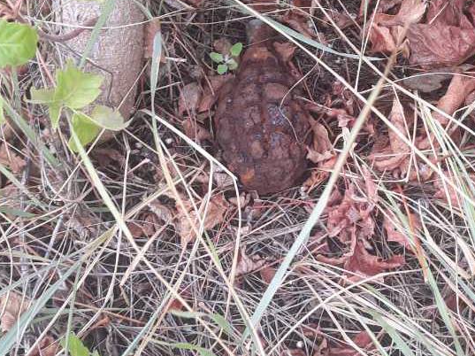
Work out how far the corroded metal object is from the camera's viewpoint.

50.9 cm

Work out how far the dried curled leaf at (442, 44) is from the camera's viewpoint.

51.3 cm

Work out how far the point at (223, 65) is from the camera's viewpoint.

54.5 cm

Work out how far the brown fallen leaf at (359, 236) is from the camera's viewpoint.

50.8 cm

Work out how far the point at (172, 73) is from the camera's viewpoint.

53.8 cm

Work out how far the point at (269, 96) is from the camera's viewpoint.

51.7 cm

